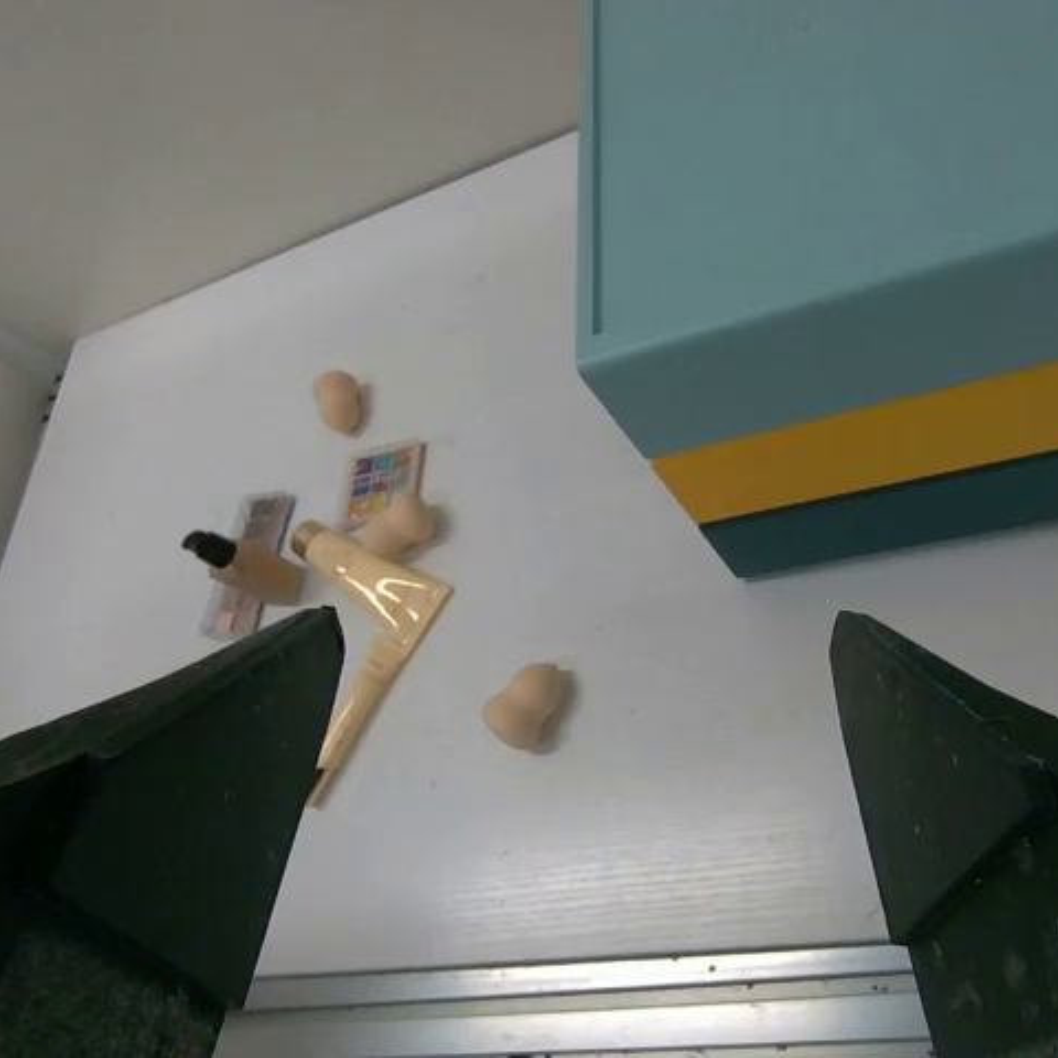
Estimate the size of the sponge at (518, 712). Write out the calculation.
True span ~ 5.1 cm
Edges: (505, 739), (542, 664)
Span in the image = sqrt((542 - 505)**2 + (739 - 664)**2) = 84 px
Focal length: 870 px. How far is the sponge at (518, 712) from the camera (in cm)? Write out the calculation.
Depth = focal length * true span / span in the image = 870 * 5.1 / 84 = 52.8 cm
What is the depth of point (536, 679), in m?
0.542
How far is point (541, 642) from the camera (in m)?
0.584
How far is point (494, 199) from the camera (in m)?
0.814
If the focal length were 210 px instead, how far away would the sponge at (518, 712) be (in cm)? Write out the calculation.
Depth = focal length * true span / span in the image = 210 * 5.1 / 84 = 12.8 cm
